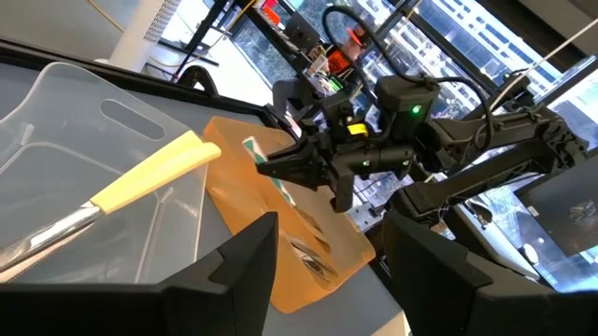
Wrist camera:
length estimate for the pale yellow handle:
101 mm
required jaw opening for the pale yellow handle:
26 mm
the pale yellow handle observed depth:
253 mm
